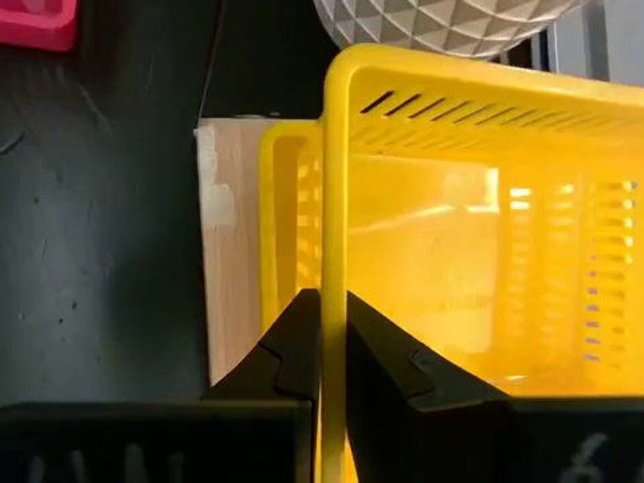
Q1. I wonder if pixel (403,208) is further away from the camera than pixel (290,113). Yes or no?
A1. no

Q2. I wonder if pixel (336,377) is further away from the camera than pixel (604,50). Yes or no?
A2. no

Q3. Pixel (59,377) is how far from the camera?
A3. around 200 millimeters

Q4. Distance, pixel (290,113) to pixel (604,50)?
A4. around 219 millimeters

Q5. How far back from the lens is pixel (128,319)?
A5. around 211 millimeters

